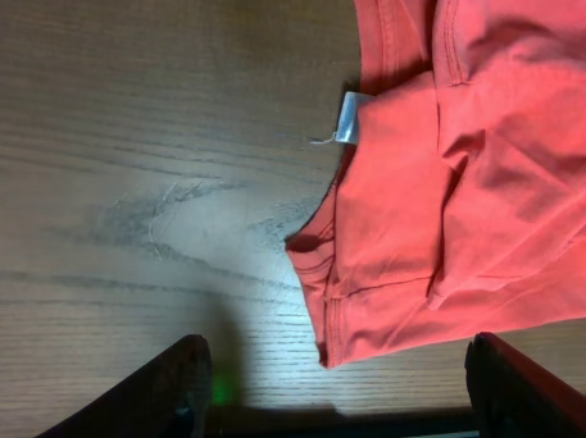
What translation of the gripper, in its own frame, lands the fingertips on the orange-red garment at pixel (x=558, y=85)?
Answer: Estimate: 13.8 cm to the right, 2.7 cm up and 19.8 cm forward.
